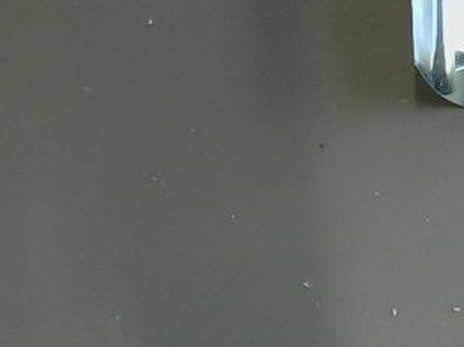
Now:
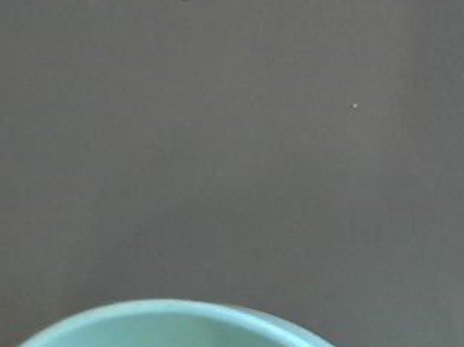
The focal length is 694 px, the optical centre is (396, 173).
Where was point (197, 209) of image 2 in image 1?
out of view
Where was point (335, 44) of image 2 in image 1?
out of view
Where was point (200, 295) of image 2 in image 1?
out of view
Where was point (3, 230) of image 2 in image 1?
out of view
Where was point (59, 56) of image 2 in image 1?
out of view
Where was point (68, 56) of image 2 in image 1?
out of view
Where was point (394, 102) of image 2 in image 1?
out of view
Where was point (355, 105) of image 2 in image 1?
out of view
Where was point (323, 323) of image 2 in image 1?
out of view
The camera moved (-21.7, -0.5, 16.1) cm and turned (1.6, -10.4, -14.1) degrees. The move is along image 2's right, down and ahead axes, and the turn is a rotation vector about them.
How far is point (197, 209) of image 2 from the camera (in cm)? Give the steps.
Same point in image 1: out of view, so can't triangulate
Depth by eye ≈ 21.9 cm
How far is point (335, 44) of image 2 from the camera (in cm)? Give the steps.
Same point in image 1: out of view, so can't triangulate
Depth by eye ≈ 21.2 cm
